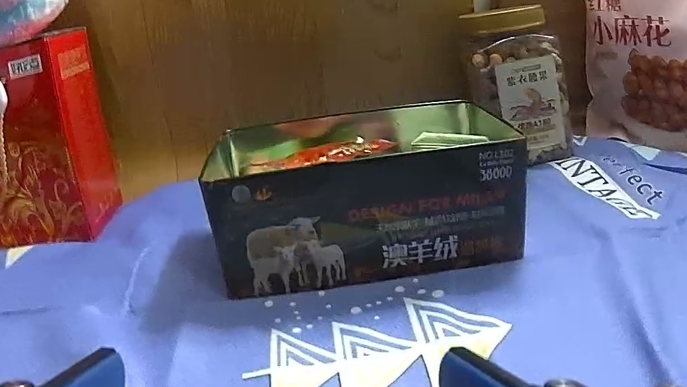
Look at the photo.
The dark tin box at (438, 193) is roughly 19.9 centimeters across.
In the comparison between the red gift box at (56, 190) and the dark tin box at (438, 193), the closer to the camera is the dark tin box.
In this photo, of the blue cloth at (663, 266) and the pink snack bag at (663, 7), the one closer to the camera is the blue cloth.
